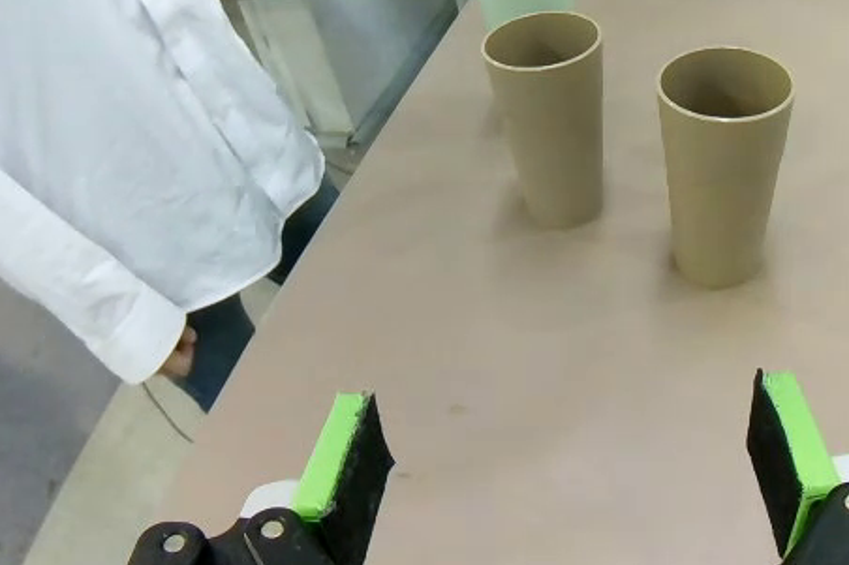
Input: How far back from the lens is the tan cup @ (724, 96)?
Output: 45.3 cm, roughly.
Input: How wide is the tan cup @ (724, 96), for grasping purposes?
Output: I'd put it at 7.2 cm.
